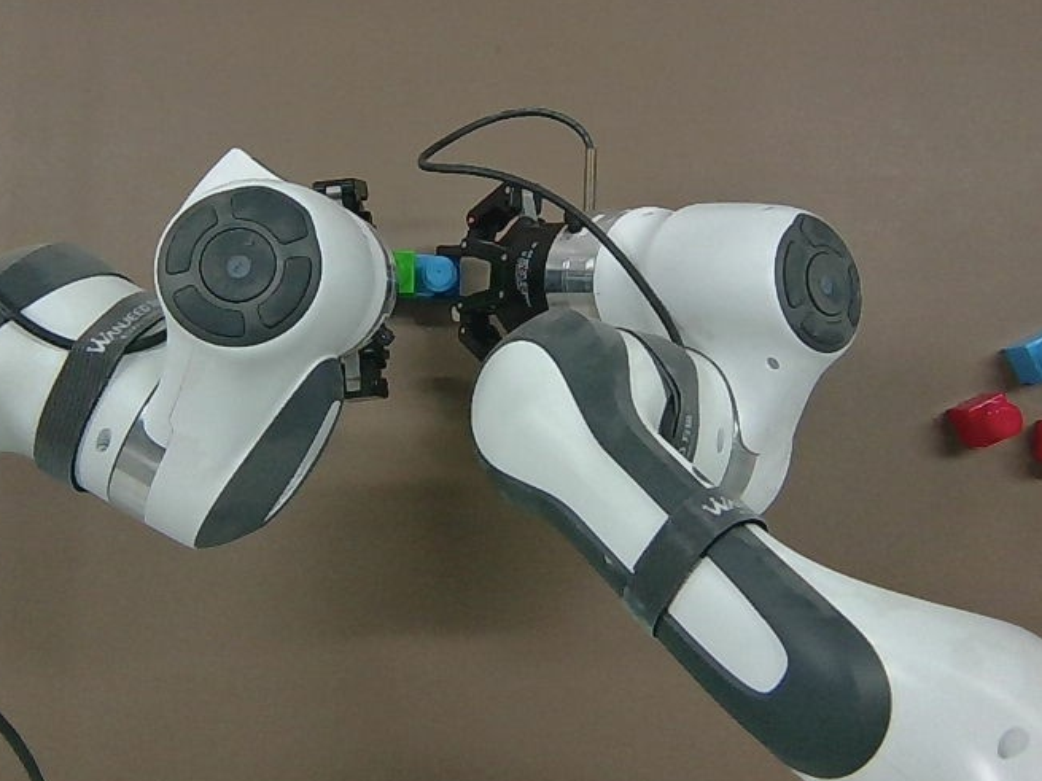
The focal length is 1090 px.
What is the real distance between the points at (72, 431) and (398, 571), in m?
0.400
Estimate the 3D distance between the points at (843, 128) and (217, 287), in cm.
59.5
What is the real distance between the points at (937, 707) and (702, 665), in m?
0.087
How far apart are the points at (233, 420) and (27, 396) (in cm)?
9.6
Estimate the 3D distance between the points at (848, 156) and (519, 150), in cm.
26.4
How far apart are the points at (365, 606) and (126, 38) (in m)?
0.490
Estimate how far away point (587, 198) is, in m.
0.867
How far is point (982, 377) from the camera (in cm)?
84.9
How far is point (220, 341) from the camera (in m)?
0.453
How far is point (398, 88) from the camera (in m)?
0.879
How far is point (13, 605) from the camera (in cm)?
82.0
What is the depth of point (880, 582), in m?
0.833
